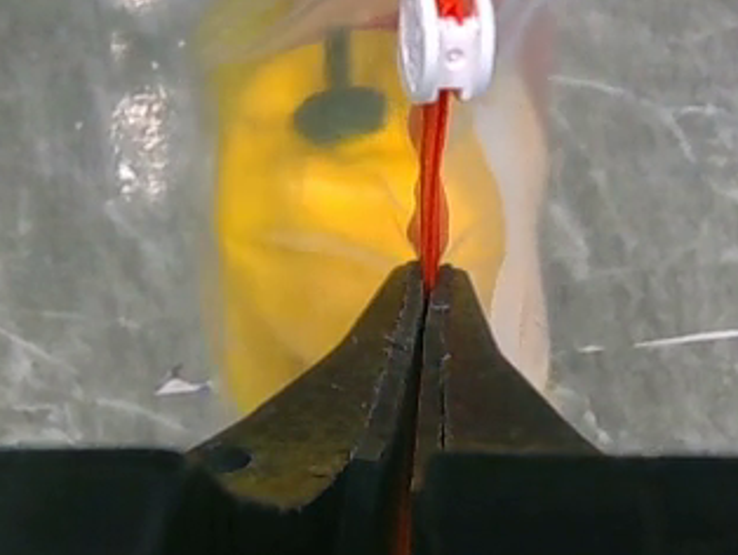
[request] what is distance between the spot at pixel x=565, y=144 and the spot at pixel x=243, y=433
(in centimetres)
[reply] around 37.0 centimeters
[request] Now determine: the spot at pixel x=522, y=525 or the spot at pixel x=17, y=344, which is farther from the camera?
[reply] the spot at pixel x=17, y=344
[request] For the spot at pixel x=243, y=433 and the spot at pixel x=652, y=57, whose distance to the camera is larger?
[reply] the spot at pixel x=652, y=57
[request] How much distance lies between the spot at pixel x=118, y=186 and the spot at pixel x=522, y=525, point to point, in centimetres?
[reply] around 42.3 centimeters
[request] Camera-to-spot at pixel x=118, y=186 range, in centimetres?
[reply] around 43.6 centimeters
